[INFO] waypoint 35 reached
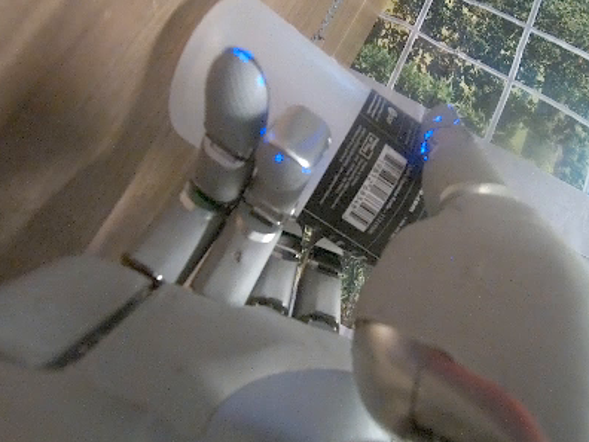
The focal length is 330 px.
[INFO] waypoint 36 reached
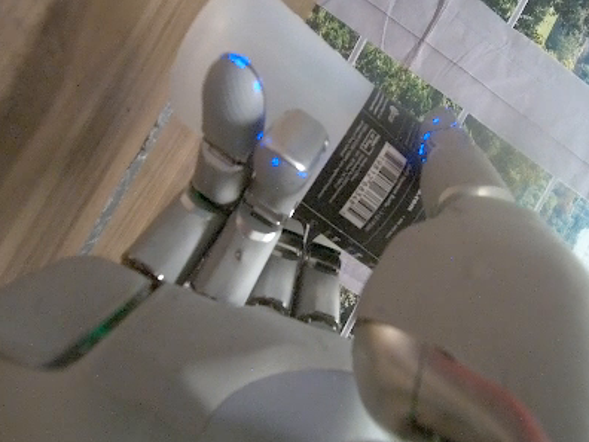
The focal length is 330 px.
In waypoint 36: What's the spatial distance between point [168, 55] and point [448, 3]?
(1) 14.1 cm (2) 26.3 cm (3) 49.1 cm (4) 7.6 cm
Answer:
3
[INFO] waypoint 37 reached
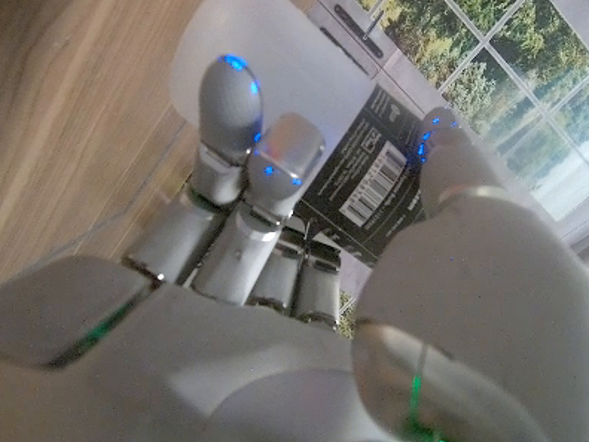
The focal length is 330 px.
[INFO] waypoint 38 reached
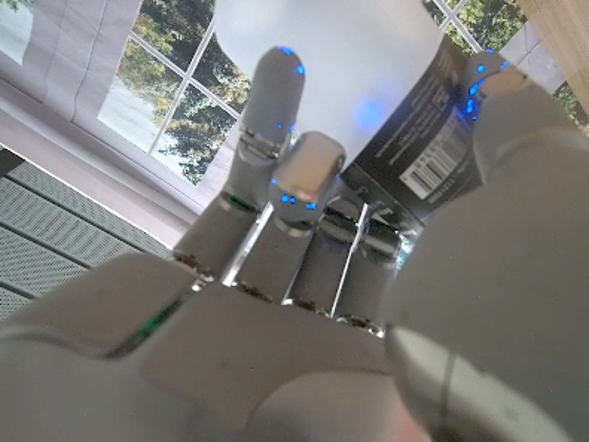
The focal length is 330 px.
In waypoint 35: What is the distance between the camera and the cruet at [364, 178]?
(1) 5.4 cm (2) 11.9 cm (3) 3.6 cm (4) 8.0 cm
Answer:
2
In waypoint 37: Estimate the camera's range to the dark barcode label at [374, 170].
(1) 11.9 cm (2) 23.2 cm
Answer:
1
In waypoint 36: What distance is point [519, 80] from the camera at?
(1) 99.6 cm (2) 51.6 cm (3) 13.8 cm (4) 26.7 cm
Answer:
2
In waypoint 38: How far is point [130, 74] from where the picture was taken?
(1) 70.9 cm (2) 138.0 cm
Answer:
1
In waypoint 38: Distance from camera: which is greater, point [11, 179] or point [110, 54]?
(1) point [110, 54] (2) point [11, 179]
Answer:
2
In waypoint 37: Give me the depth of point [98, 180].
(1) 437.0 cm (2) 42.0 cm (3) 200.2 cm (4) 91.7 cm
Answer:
2
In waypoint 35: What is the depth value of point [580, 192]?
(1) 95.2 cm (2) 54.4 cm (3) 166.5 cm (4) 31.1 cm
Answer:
2
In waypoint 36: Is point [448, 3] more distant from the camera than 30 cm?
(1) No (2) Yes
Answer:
2
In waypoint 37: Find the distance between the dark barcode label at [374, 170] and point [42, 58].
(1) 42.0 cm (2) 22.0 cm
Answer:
2
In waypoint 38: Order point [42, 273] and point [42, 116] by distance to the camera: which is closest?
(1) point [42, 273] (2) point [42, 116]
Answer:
2
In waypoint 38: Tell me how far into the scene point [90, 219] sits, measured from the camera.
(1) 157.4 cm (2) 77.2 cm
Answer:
1
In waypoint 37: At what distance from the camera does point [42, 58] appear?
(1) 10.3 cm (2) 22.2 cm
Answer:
2
